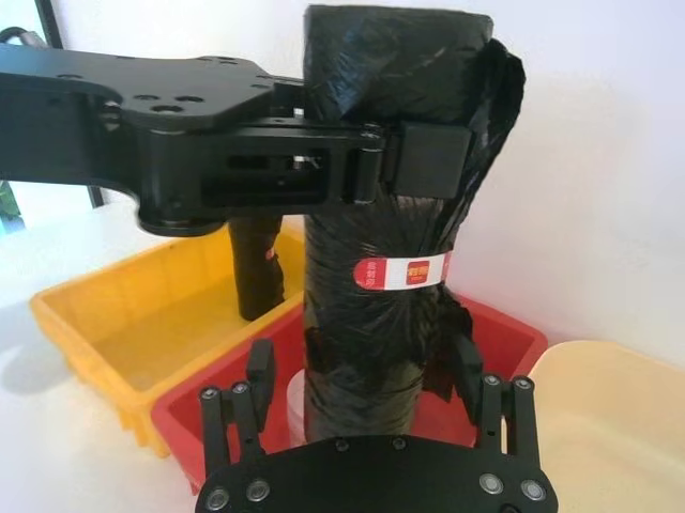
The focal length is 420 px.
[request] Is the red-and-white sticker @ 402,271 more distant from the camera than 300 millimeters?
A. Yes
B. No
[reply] B. No
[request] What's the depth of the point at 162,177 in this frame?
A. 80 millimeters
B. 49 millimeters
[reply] A. 80 millimeters
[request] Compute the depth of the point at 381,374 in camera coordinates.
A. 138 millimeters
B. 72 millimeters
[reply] A. 138 millimeters
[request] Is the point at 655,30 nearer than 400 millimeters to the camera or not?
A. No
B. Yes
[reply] B. Yes
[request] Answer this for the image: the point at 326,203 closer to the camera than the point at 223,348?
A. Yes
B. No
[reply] A. Yes
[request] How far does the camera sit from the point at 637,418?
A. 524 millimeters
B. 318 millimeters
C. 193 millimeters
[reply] B. 318 millimeters
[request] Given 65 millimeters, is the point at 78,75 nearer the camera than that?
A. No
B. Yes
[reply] A. No
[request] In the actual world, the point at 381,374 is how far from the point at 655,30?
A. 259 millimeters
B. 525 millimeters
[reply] A. 259 millimeters
